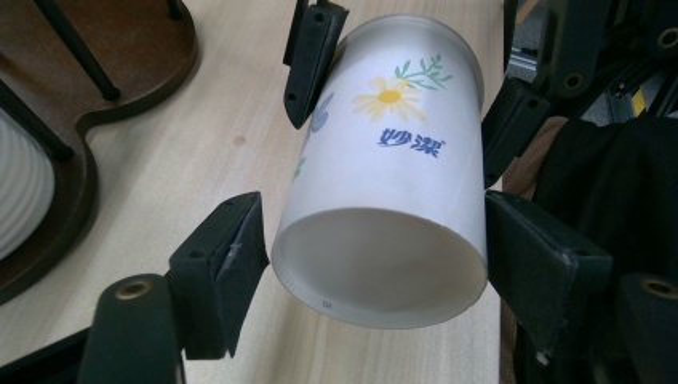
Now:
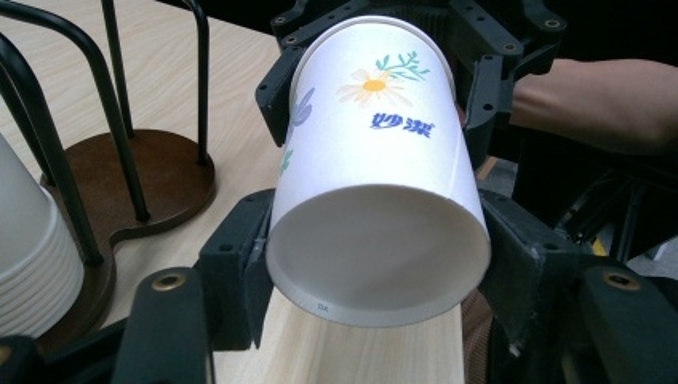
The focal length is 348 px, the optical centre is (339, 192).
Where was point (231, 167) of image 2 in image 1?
[215, 20]
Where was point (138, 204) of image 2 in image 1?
[97, 78]
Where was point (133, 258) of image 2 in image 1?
[113, 146]
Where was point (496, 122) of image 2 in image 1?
moved
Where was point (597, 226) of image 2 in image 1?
[644, 75]
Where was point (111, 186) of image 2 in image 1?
[62, 54]
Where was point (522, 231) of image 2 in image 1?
on the gripper
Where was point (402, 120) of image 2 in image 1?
moved
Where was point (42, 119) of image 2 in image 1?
out of view
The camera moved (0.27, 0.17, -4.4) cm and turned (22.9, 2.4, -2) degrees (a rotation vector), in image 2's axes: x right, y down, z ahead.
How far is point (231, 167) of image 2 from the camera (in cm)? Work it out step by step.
Match in image 1: (215, 20)
Lens distortion: small
Without the rotation = (215, 20) rotated by (-22.9, -2.4, 2) degrees = (215, 166)
Shift in x = 215 - 231 = -16 px
Pixels from centre = 215 - 339 = -124 px
Depth = (focal length * move right - pixels from centre * move ahead) / shift = (348 * 0.27 - (-124) * (-4.4)) / (-16) = (93.96 - 545.6) / (-16) = -451.64 / (-16) = 28.2 cm
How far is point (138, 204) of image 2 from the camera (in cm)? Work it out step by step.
Match in image 1: (97, 78)
Lens distortion: small
Without the rotation = (97, 78) rotated by (-22.9, -2.4, 2) degrees = (90, 211)
Shift in x = 90 - 138 = -48 px
Pixels from centre = 90 - 339 = -249 px
Depth = (focal length * move right - pixels from centre * move ahead) / shift = (348 * 0.27 - (-249) * (-4.4)) / (-48) = (93.96 - 1095.6) / (-48) = -1001.64 / (-48) = 20.9 cm
